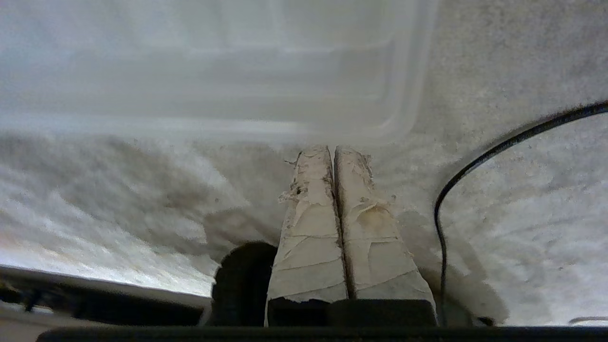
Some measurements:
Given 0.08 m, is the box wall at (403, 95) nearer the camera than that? No
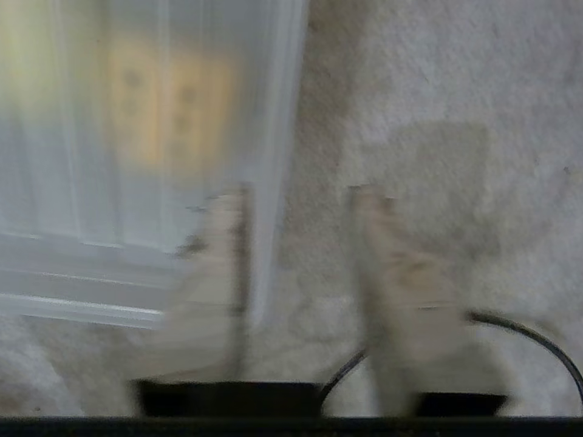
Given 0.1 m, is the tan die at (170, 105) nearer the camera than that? No
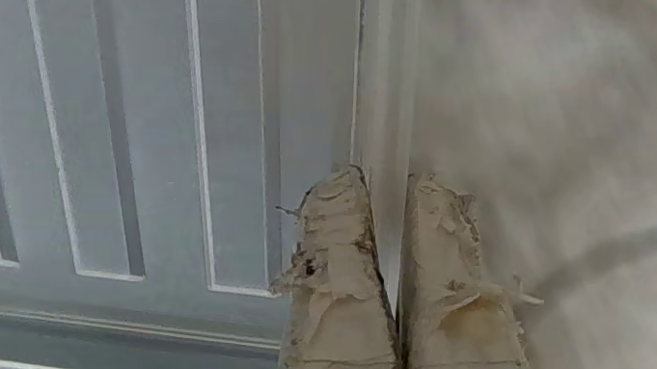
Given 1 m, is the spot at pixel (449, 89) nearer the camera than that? Yes
